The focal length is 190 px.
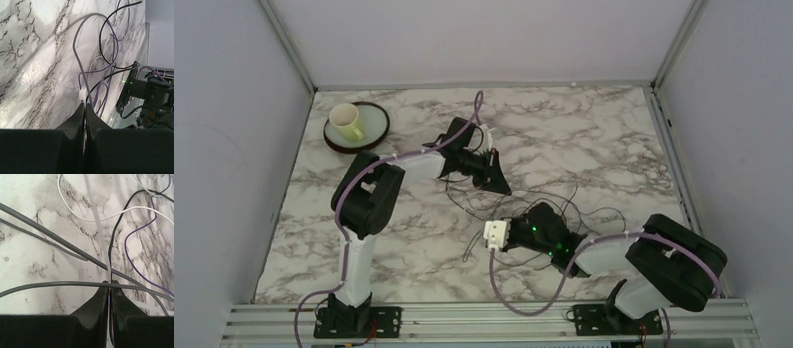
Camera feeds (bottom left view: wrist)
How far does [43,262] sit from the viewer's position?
18.0 cm

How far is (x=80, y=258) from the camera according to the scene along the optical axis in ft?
0.650

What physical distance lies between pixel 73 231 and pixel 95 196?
5.6 centimetres

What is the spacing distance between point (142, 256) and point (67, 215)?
0.351 ft

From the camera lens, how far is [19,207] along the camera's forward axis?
18.1cm

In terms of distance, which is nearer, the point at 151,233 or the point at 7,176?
the point at 7,176

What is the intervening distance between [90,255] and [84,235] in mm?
22

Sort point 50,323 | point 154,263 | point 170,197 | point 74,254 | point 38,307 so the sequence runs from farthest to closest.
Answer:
point 170,197
point 154,263
point 74,254
point 38,307
point 50,323

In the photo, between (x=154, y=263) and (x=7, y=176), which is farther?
(x=154, y=263)

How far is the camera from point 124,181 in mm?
252

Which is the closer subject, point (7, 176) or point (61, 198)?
point (7, 176)

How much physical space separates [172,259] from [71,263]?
0.518 ft

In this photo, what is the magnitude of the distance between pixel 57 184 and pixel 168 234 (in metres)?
0.173

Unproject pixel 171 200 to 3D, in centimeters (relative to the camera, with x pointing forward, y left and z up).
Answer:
(29.5, -13.8, 9.9)

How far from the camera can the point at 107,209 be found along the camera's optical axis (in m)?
0.228

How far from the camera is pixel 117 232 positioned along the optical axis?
22.7 centimetres

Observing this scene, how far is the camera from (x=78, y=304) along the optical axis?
0.612ft

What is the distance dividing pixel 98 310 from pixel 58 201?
143mm

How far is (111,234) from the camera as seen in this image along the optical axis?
8.77 inches

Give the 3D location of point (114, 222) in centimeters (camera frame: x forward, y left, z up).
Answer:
(22.9, -3.3, 4.7)

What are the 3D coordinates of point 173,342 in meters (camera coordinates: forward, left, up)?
(0.029, -0.014, -0.013)

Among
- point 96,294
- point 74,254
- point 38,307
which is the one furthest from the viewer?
point 74,254

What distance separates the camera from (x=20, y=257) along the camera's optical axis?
172 millimetres
